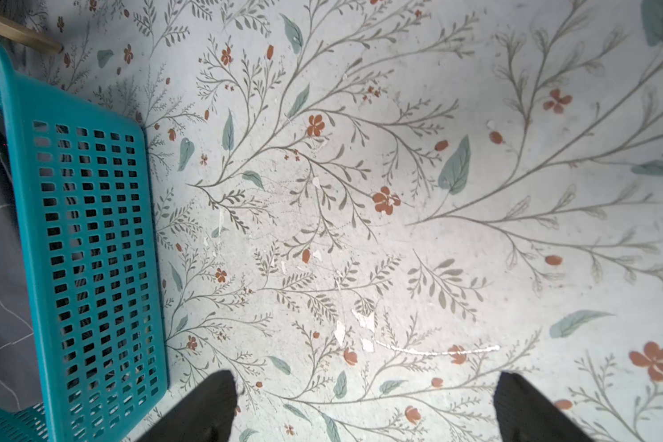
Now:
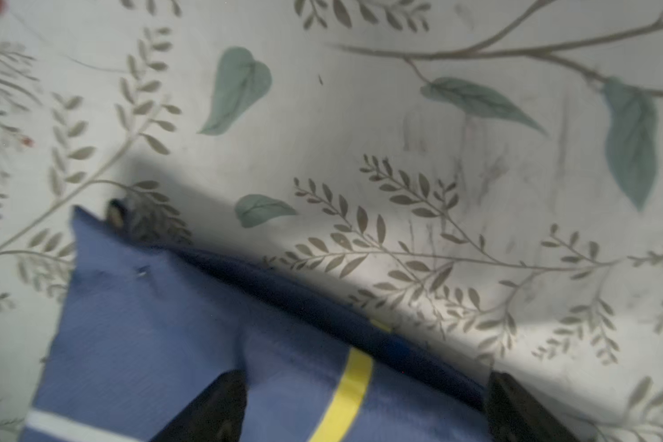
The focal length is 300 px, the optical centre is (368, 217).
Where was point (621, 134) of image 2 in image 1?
out of view
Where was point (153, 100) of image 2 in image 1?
out of view
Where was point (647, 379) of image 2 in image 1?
out of view
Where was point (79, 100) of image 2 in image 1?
out of view
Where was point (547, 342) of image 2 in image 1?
out of view
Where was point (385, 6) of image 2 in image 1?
out of view
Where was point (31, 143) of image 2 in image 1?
out of view
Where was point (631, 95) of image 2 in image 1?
out of view
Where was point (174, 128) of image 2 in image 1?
out of view
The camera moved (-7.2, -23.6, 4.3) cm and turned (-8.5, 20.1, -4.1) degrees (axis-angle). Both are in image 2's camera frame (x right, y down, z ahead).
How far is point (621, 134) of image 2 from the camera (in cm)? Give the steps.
In image 1: out of view, so can't triangulate
Depth by eye: about 9.1 cm
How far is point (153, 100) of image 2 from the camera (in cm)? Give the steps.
In image 1: out of view, so can't triangulate
Depth by eye: about 10.3 cm
